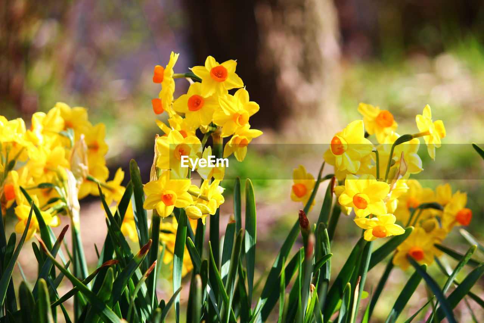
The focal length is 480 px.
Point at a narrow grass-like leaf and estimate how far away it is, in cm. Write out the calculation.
Position in the image: (250, 234)
Opposite edges: (248, 178), (250, 300)
Span in the image = sqrt((250 - 248)^2 + (300 - 178)^2) = 122 px
Physical span ≈ 8.5 cm
Depth = focal length * physical span / span in the image = 480 * 8.5 / 122 = 33.4 cm
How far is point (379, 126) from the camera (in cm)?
33.8
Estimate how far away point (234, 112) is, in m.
0.29
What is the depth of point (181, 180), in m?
0.28
